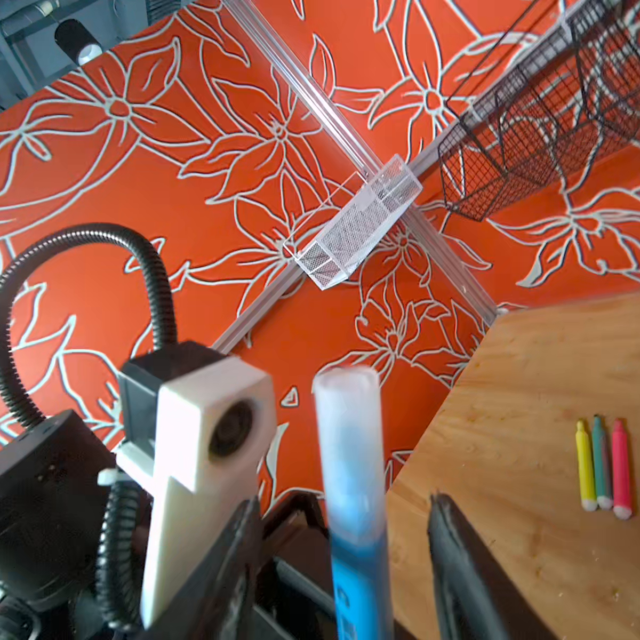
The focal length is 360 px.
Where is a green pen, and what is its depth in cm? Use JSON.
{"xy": [601, 449], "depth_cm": 44.3}
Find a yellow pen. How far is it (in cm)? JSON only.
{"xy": [587, 485], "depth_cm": 42.3}
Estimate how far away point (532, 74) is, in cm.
48.9
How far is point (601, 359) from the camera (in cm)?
55.6
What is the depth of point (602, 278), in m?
0.659
